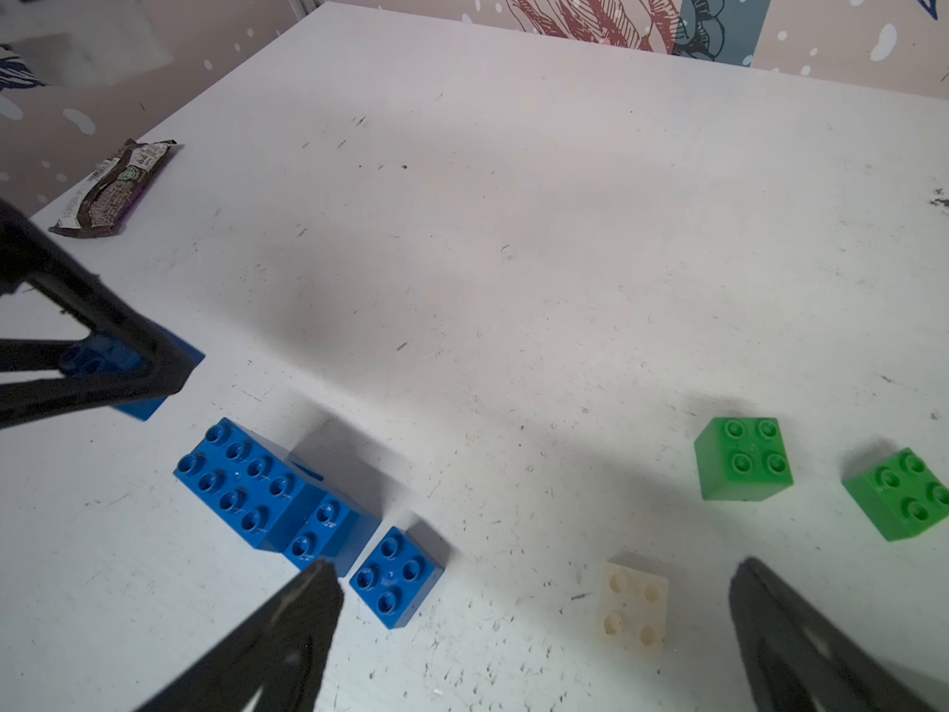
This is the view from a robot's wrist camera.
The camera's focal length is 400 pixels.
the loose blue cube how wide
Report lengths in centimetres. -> 3.4
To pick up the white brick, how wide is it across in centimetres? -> 3.2
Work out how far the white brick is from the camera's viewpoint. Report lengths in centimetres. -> 18.5
